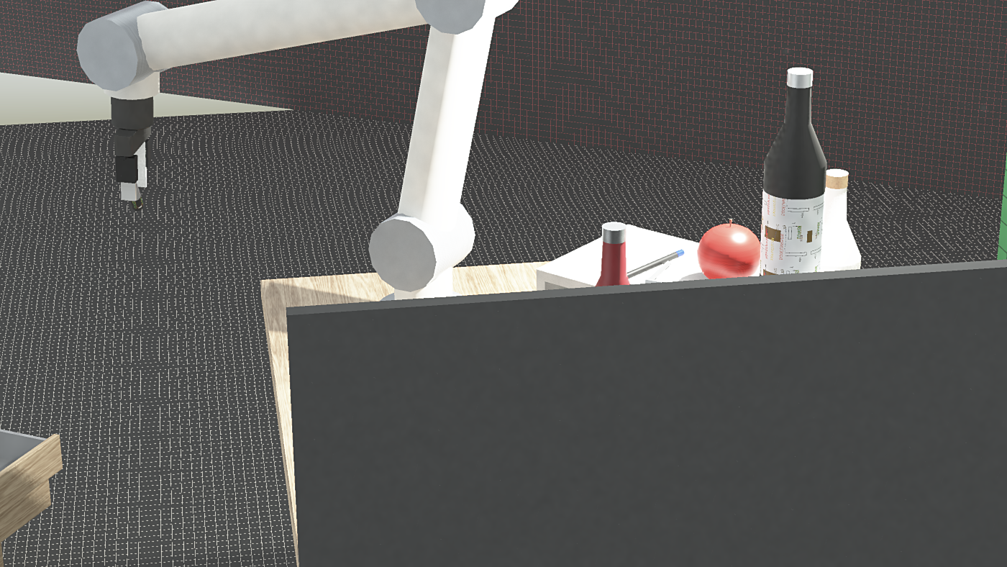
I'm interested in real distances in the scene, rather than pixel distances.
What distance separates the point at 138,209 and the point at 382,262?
1.549 feet

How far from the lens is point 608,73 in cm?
654.5

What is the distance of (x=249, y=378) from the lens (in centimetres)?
500.2

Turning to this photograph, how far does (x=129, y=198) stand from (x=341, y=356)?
1.221m

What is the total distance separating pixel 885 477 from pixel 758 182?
429.2cm

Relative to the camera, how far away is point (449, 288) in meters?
2.908

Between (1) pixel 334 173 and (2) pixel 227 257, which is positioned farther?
(1) pixel 334 173

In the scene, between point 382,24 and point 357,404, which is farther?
point 382,24

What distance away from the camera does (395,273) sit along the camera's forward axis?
286.4 centimetres

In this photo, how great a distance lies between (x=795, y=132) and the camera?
2472 millimetres

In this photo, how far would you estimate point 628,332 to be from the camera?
77.98 inches

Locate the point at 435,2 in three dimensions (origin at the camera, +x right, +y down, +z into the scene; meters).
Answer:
(-0.089, -0.369, 2.686)

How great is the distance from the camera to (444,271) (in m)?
2.887

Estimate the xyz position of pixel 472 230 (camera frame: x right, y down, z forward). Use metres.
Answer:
(-0.044, -0.076, 2.919)

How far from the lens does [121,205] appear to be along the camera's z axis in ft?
20.246

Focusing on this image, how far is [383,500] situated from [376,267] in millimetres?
903

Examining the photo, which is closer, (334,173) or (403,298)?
(403,298)
